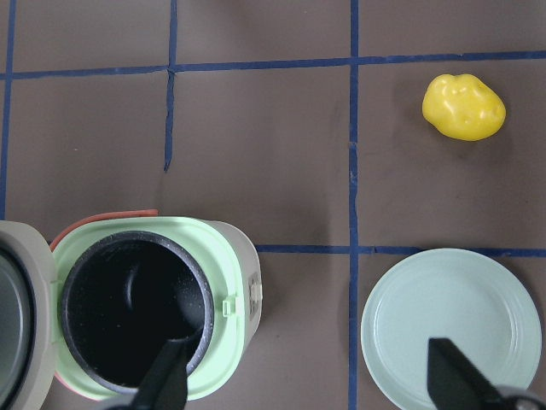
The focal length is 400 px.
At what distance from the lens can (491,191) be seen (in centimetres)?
48.2

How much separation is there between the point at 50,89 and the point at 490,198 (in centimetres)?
60.7

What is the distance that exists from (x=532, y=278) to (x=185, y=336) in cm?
41.4

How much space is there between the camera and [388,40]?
50.7cm

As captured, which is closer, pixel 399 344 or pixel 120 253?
pixel 120 253

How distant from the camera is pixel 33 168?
56.0 centimetres

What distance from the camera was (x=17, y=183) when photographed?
0.562 meters

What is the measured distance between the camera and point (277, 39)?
52.6 cm

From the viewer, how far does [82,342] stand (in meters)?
0.365

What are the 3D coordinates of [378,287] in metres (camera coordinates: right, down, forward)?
(0.124, 0.099, 0.475)

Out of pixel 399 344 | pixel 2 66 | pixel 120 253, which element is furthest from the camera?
pixel 2 66

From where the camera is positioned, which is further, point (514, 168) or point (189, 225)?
point (514, 168)

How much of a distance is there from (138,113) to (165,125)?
0.044 m

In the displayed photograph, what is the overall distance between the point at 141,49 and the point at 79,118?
5.06 inches

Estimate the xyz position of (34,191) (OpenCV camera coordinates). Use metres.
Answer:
(-0.339, -0.019, 0.558)

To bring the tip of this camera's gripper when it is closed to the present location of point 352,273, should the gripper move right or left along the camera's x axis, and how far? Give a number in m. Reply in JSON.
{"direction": "right", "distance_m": 0.086}

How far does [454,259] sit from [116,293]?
1.270 ft

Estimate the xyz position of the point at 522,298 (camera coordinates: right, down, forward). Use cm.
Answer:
(28.6, 10.8, 45.7)

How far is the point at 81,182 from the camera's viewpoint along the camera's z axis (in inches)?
21.64

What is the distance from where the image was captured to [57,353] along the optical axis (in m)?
0.365

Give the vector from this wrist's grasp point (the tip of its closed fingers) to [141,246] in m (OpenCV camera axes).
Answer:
(-0.150, -0.015, 0.251)

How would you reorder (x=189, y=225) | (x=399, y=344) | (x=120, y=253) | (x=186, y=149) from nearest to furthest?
1. (x=189, y=225)
2. (x=120, y=253)
3. (x=399, y=344)
4. (x=186, y=149)

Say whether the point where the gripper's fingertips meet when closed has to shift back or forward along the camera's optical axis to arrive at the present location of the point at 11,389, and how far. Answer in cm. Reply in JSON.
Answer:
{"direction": "forward", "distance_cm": 15.5}

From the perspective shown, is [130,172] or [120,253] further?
[130,172]

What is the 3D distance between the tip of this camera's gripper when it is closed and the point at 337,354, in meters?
0.365

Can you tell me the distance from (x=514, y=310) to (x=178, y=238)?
39.3cm

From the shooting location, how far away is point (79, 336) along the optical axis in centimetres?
36.4
